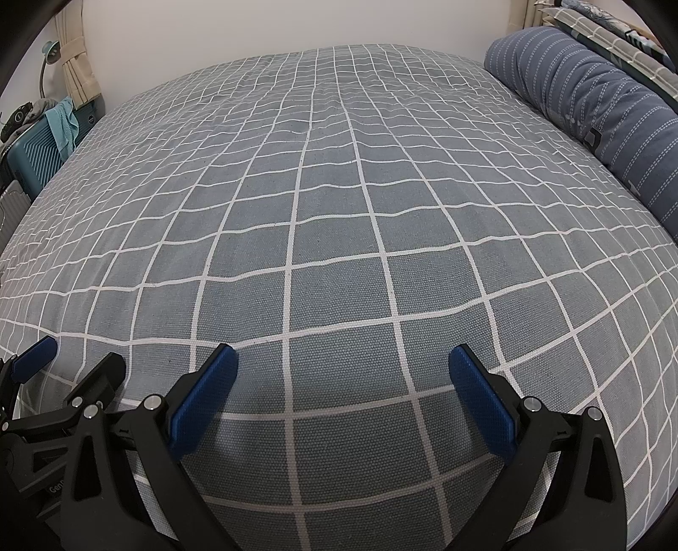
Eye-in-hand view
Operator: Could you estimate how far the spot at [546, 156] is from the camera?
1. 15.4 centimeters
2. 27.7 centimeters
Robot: 2
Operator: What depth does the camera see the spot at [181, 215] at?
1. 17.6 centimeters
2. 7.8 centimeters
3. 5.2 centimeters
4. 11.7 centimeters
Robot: 1
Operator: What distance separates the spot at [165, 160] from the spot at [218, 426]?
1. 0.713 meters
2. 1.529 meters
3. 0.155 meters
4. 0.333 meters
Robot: 4
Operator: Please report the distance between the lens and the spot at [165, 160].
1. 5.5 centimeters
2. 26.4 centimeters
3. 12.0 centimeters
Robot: 2
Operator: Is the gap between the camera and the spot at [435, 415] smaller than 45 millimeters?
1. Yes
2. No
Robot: 2
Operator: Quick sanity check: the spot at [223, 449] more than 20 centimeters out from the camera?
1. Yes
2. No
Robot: 2
